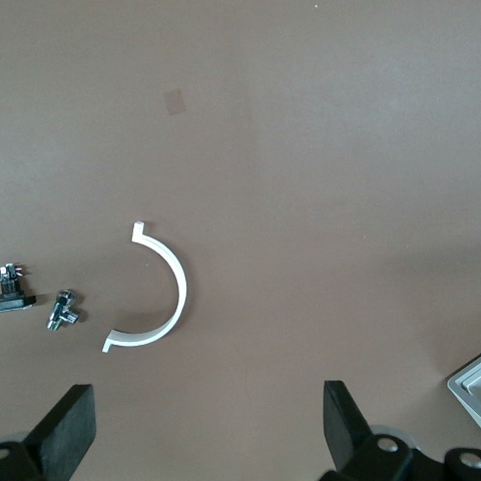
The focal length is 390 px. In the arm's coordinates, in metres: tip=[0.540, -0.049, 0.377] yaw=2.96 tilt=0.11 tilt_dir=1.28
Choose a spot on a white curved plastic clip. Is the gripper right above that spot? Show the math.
White curved plastic clip: pixel (117, 338)
Going straight down, the gripper lands at: (231, 236)
Offset right in the picture ≈ -0.164 m
Offset up in the picture ≈ -0.142 m
Picture right, in the arm's axes = (cos(yaw), sin(yaw)) = (cos(2.96), sin(2.96)) = (-0.984, 0.181)
Picture up, in the arm's axes = (-sin(yaw), cos(yaw)) = (-0.181, -0.984)
Move = offset right × picture right + offset up × picture up = -0.164 × (-0.984, 0.181) + (-0.142) × (-0.181, -0.984) = (0.187, 0.110) m
Goal = tip + move = (0.540, -0.049) + (0.187, 0.110) = (0.727, 0.061) m
Distance to move = √(0.187² + 0.110²) = 0.217 m
Lined up (within 0.02 m)? 0.217 ≥ 0.02, so no
